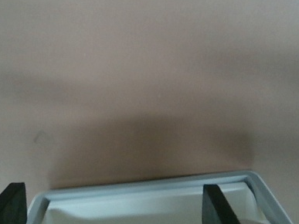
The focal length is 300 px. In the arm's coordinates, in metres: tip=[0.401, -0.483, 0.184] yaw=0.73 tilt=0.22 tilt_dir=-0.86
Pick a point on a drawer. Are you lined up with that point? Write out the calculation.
Drawer: pixel (146, 187)
Where the gripper would land: (124, 90)
Gap right in the image ≈ 0.025 m
Gap up in the image ≈ -0.123 m
Image right, in the arm's axes = (cos(yaw), sin(yaw)) = (cos(0.73), sin(0.73)) = (0.745, 0.667)
Image up, in the arm's axes = (-sin(yaw), cos(yaw)) = (-0.667, 0.745)
Move = gap right × image right + gap up × image up = 0.025 × (0.745, 0.667) + (-0.123) × (-0.667, 0.745) = (0.101, -0.075) m
New position = tip + move = (0.401, -0.483) + (0.101, -0.075) = (0.502, -0.558) m
Length of the move = √(0.101² + (-0.075)²) = 0.126 m
Lined up (within 0.02 m)? 0.126 ≥ 0.02, so no
